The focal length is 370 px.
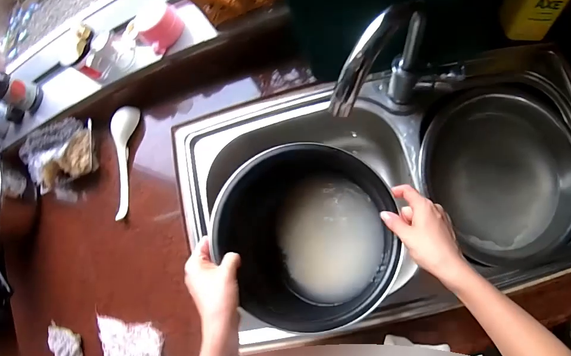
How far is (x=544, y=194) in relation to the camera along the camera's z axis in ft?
1.935

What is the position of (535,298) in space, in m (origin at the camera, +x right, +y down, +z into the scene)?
(0.409, 0.193, 0.477)

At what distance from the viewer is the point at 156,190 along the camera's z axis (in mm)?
673

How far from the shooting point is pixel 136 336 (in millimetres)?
612

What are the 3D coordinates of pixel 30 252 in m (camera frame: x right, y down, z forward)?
(-0.636, 0.160, 0.731)

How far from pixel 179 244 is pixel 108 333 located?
9.89 inches

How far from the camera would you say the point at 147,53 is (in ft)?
2.086

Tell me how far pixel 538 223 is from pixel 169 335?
0.732 meters

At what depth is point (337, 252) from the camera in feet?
1.683

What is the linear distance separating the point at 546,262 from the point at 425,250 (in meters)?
0.324

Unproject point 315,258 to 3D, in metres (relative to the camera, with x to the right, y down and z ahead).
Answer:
(0.043, 0.117, 0.527)

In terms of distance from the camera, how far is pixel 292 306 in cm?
52.4

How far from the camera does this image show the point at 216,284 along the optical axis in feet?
1.278

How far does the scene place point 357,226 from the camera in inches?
19.96

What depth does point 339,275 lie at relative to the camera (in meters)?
0.507
